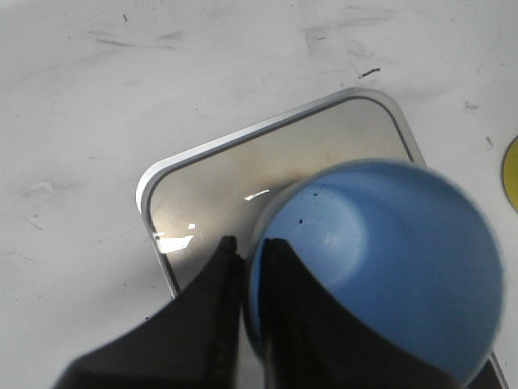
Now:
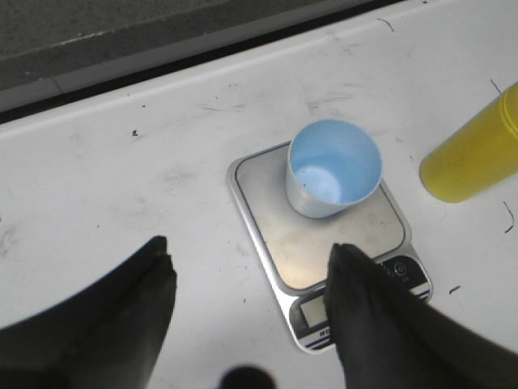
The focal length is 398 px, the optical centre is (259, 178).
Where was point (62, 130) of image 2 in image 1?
out of view
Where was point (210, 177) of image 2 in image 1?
[114, 187]
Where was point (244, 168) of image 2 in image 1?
[169, 192]
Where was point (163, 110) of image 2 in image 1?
[13, 46]
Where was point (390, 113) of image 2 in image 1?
[459, 50]
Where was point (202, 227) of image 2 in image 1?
[98, 289]
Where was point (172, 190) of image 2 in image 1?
[37, 217]
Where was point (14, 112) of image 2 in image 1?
out of view
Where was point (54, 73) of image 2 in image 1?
out of view
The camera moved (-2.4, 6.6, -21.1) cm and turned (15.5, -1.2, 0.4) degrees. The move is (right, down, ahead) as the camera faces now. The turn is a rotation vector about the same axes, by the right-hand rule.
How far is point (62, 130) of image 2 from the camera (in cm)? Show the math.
Match in image 1: out of view, so can't triangulate
Depth by eye ~ 42.9 cm
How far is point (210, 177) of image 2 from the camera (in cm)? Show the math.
Match in image 1: (114, 187)
Lens distortion: small
Corrected for the turn = (114, 187) rotated by (-15.5, 1.2, -0.4) degrees = (118, 299)
Disparity in y = 299 - 177 = 122 px
Pixels from centre = 299 - 178 = 121 px
Depth = (focal length * move down - pixels from centre * move ahead) / disparity = (398 * 6.6 - 121 * (-21.1)) / 122 = (2626.8 - (-2553.1)) / 122 = 5179.9 / 122 = 42.5 cm
